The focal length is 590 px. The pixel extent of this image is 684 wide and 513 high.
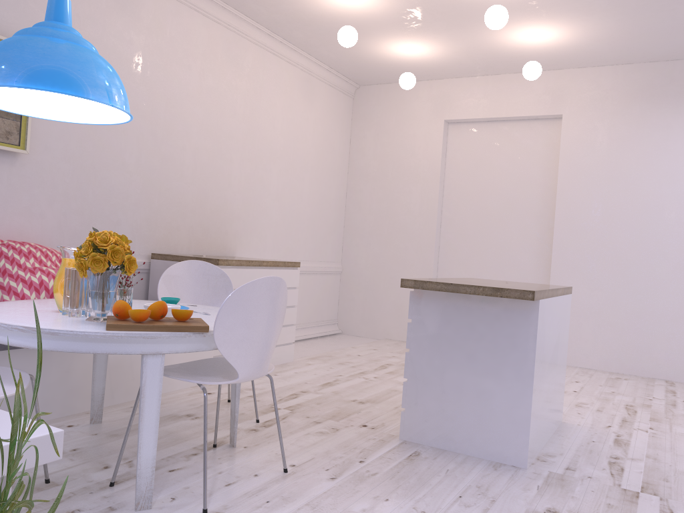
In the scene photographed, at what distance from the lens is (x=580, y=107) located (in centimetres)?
582

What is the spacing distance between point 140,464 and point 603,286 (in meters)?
4.84

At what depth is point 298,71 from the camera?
19.7 feet

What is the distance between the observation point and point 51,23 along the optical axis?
6.97ft

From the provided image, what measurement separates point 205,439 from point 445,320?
4.50 ft

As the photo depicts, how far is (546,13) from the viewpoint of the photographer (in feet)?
15.2

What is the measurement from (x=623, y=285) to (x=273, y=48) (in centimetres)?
399

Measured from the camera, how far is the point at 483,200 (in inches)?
252

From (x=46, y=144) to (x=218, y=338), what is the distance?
2.29 m

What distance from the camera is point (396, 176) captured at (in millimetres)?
6750

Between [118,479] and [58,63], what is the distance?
5.12 ft

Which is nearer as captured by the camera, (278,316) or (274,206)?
(278,316)

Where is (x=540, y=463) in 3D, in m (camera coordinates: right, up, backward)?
(0.97, -1.00, -2.88)

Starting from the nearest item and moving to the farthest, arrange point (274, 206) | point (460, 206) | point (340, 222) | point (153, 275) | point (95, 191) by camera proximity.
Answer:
point (95, 191) → point (153, 275) → point (274, 206) → point (460, 206) → point (340, 222)

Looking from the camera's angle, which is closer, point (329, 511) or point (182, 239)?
point (329, 511)

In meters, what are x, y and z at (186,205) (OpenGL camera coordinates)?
(-1.25, 0.41, -4.76)

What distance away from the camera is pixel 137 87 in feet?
14.0

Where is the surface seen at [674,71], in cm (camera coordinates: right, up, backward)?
(305, 170, -543)

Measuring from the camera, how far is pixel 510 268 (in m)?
6.23

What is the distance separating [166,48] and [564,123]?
3816 mm

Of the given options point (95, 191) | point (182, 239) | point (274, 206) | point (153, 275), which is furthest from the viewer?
point (274, 206)

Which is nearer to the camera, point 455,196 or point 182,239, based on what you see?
point 182,239

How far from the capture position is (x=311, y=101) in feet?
20.5
